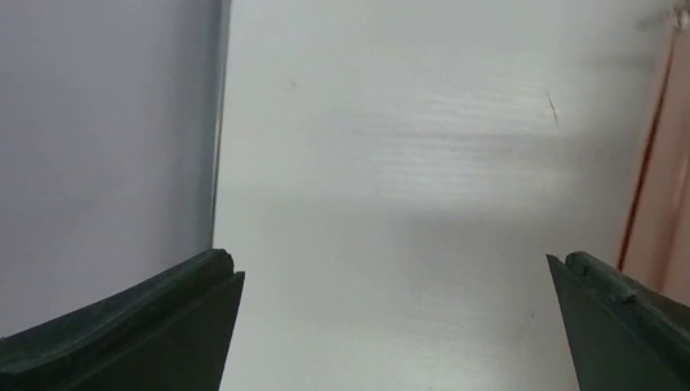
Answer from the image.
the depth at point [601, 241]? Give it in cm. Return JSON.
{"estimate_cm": 29.0}
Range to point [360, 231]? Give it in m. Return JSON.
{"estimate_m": 0.329}
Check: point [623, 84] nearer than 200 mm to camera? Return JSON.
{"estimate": false}
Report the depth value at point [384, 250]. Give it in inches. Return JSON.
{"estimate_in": 12.8}
